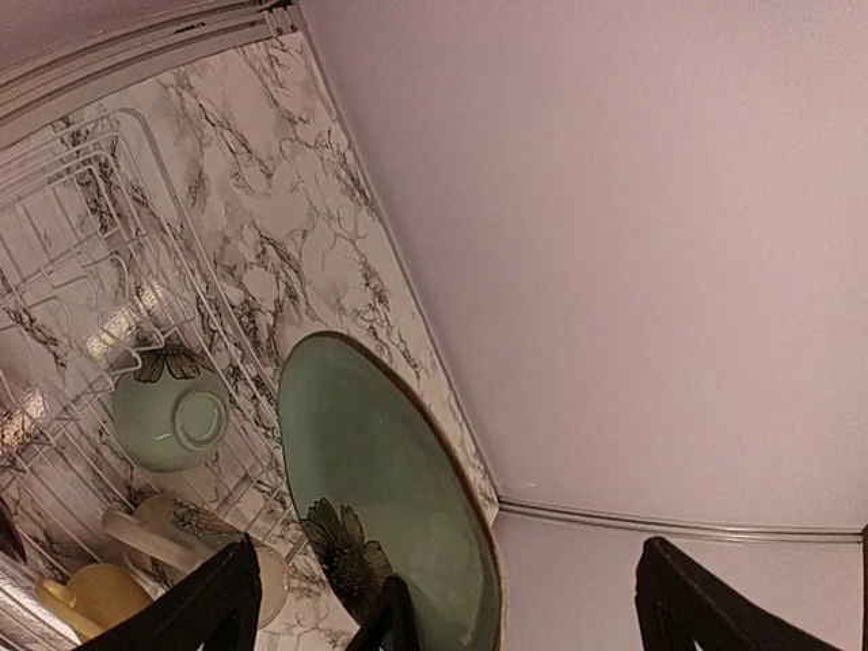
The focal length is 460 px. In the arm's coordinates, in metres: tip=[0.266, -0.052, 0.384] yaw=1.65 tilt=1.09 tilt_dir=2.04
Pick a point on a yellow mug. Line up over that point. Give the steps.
Yellow mug: at (88, 597)
Where the gripper would land: (50, 384)
Error right in the image: about -0.024 m (as if seen from straight overhead; perspective puts the point's pixel right of the landing spot)
Error up in the image: about -0.160 m
Image right, in the arm's axes = (cos(yaw), sin(yaw)) = (cos(1.65), sin(1.65)) = (-0.079, 0.997)
Image up, in the arm's axes = (-sin(yaw), cos(yaw)) = (-0.997, -0.079)
Move = error right * image right + error up * image up = -0.024 * (-0.079, 0.997) + (-0.160) * (-0.997, -0.079) = (0.161, -0.011) m
Goal = tip + move = (0.266, -0.052) + (0.161, -0.011) = (0.427, -0.063) m
Length of the move = sqrt(0.161^2 + (-0.011)^2) = 0.161 m
Lined up before moving (within 0.02 m)? 0.161 >= 0.02, so no
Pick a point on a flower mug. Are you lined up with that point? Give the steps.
Flower mug: at (204, 529)
Where the gripper would land: (50, 384)
Error right in the image: about 0.077 m
Error up in the image: about -0.113 m
Image right, in the arm's axes = (cos(yaw), sin(yaw)) = (cos(1.65), sin(1.65)) = (-0.079, 0.997)
Image up, in the arm's axes = (-sin(yaw), cos(yaw)) = (-0.997, -0.079)
Move = error right * image right + error up * image up = 0.077 * (-0.079, 0.997) + (-0.113) * (-0.997, -0.079) = (0.107, 0.086) m
Goal = tip + move = (0.266, -0.052) + (0.107, 0.086) = (0.373, 0.034) m
Length of the move = sqrt(0.107^2 + 0.086^2) = 0.137 m
Lined up (within 0.02 m)? 0.137 >= 0.02, so no
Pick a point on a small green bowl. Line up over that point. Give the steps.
Small green bowl: at (170, 418)
Where the gripper would land: (50, 384)
Error right in the image: about 0.083 m
Error up in the image: about -0.030 m
Image right, in the arm's axes = (cos(yaw), sin(yaw)) = (cos(1.65), sin(1.65)) = (-0.079, 0.997)
Image up, in the arm's axes = (-sin(yaw), cos(yaw)) = (-0.997, -0.079)
Move = error right * image right + error up * image up = 0.083 * (-0.079, 0.997) + (-0.030) * (-0.997, -0.079) = (0.023, 0.085) m
Goal = tip + move = (0.266, -0.052) + (0.023, 0.085) = (0.289, 0.033) m
Length of the move = sqrt(0.023^2 + 0.085^2) = 0.088 m
Lined up before moving (within 0.02 m)? 0.088 >= 0.02, so no
